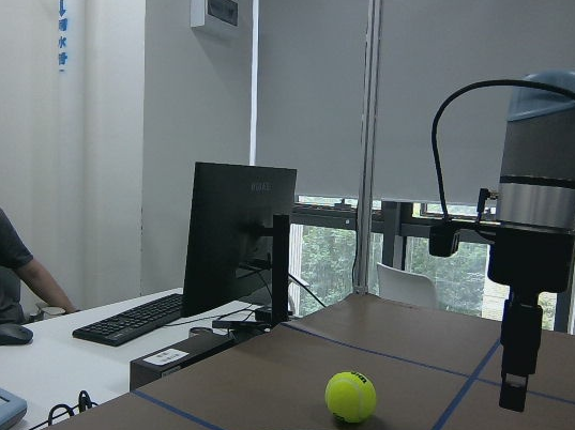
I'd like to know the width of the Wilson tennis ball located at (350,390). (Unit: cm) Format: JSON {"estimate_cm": 6.7}
